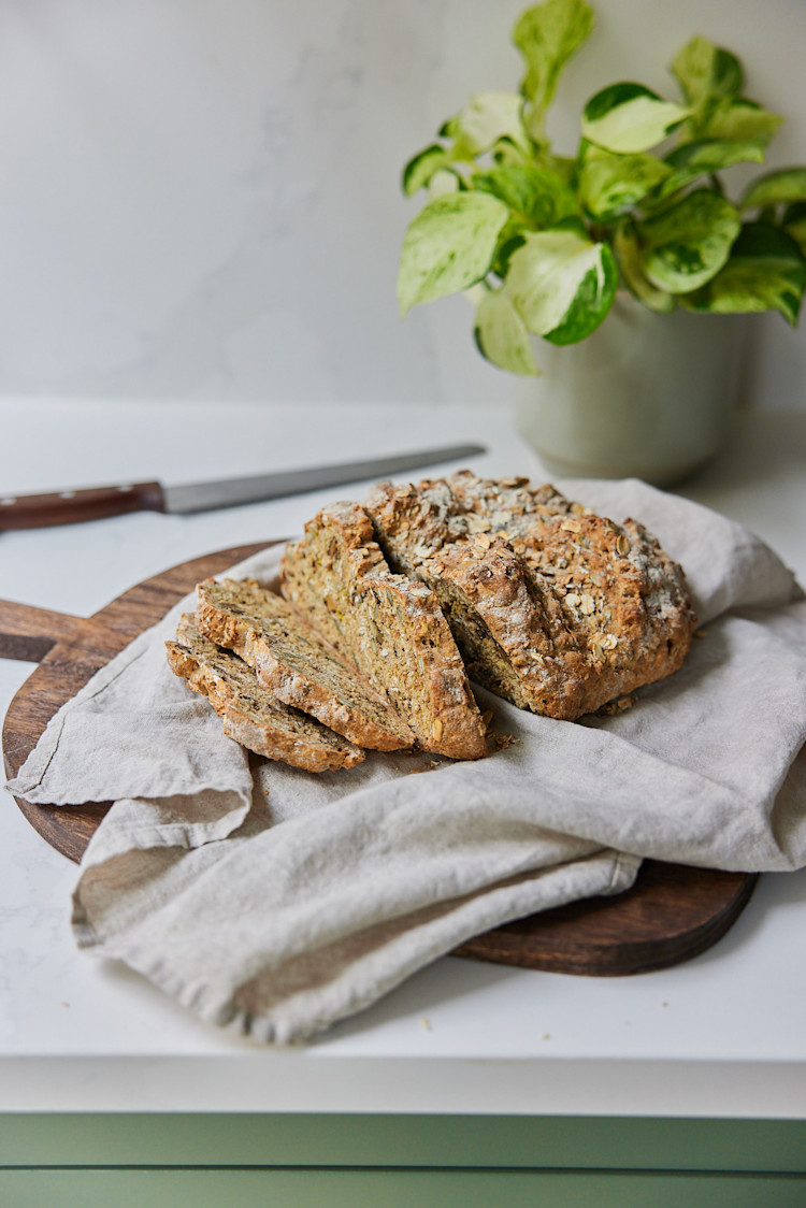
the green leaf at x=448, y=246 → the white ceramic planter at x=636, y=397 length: 17.4 centimeters
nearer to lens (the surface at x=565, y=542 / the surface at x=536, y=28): the surface at x=565, y=542
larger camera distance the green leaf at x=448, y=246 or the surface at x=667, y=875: the green leaf at x=448, y=246
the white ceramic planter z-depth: 102.6 centimeters
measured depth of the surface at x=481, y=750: 73.4 centimeters
